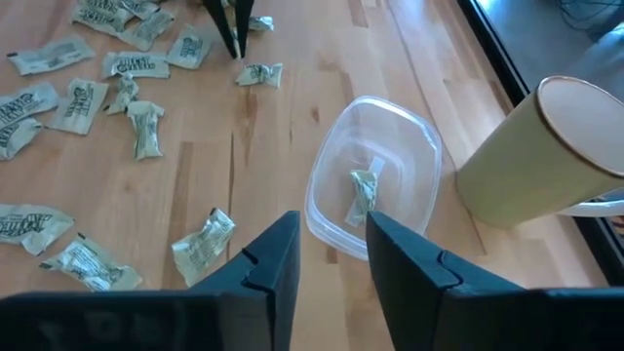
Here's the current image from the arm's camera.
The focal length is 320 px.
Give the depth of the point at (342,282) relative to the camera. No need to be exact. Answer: roughly 25 centimetres
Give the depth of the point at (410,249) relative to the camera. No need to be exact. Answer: roughly 8 centimetres
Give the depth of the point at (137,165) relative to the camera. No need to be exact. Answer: roughly 26 centimetres
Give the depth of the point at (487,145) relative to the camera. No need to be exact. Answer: roughly 28 centimetres
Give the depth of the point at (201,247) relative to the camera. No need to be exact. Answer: roughly 23 centimetres
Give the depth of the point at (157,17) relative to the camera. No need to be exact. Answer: roughly 35 centimetres
